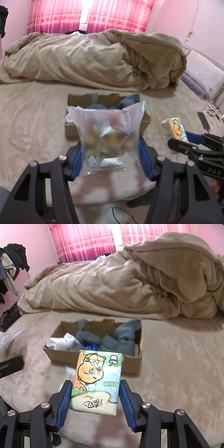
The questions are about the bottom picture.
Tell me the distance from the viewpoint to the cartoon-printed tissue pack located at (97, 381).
roughly 10.7 centimeters
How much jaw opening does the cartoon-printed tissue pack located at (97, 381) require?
roughly 4.4 centimeters
